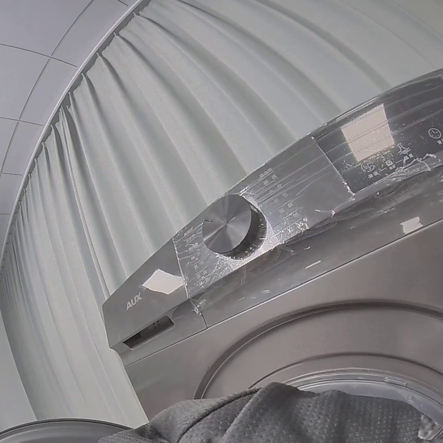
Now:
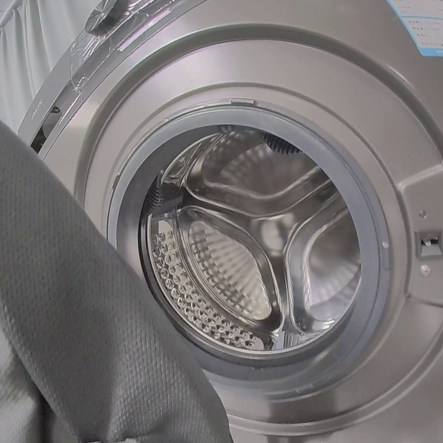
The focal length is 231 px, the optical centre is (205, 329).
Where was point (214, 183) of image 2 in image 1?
hidden
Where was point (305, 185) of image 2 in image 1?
hidden
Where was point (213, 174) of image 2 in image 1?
hidden
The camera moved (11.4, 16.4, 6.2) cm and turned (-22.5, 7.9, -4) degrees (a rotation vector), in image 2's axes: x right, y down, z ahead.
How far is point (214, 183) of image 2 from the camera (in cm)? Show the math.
In image 1: hidden, so can't triangulate
Depth ≈ 45.4 cm
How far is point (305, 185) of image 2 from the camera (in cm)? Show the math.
In image 1: hidden, so can't triangulate
Depth ≈ 36.4 cm
